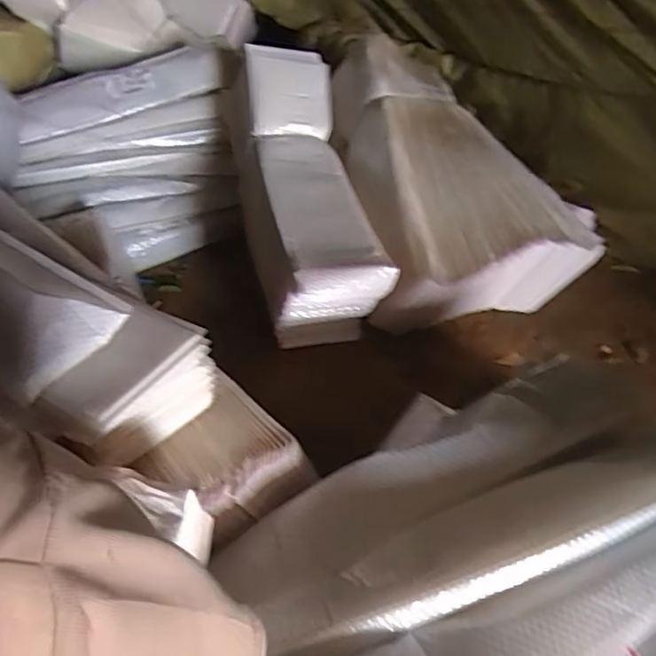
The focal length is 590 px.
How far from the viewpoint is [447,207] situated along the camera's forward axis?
1.229m

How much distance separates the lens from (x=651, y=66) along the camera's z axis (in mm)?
1173

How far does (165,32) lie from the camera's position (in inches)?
66.62

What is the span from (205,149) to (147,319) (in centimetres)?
88.5

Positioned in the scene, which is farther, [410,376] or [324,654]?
[410,376]

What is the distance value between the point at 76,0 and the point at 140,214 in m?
0.695

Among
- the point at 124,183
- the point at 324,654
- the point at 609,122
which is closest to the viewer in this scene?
the point at 324,654

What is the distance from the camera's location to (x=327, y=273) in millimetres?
998

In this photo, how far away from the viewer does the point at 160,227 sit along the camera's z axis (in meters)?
1.435

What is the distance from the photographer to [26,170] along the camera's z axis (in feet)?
4.325

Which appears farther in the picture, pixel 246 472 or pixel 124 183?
pixel 124 183

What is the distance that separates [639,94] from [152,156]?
3.671ft

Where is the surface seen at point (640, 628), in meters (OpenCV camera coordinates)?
(0.298, 0.287, 0.561)

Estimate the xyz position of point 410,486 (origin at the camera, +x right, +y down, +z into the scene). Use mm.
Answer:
(103, 199, 739)

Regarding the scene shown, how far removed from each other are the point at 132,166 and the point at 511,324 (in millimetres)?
982

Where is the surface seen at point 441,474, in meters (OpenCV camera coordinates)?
(0.141, 0.183, 0.733)

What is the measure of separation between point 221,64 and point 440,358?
964 mm

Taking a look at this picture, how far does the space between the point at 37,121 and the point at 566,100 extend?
1.216m

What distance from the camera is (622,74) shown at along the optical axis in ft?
3.973

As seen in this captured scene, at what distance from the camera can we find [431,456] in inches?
29.37

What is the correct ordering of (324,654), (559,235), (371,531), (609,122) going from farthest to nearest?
(609,122), (559,235), (371,531), (324,654)

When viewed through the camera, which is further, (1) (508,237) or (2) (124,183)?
(2) (124,183)

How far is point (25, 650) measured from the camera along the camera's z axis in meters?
0.151
